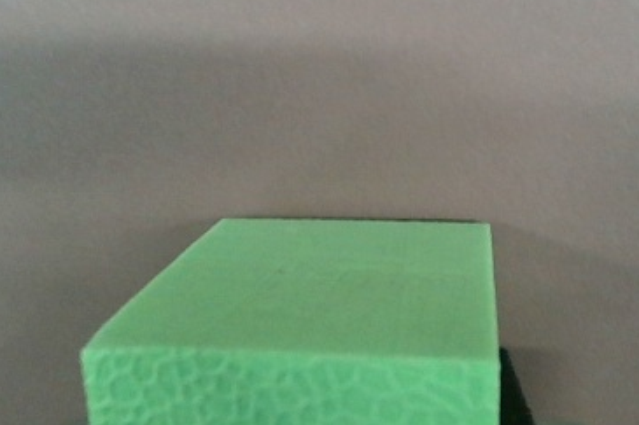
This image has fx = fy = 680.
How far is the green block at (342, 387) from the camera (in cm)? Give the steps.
Real size ≈ 6.0 cm
Opposite edges: (86, 387), (498, 387)
Size in the image = 498 − 86 = 412 px
Depth = focal length × real size ÷ size in the image = 680 × 6.0 ÷ 412 = 9.9 cm
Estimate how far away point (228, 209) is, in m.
0.154
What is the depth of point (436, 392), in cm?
9.3
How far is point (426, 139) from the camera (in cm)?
14.7
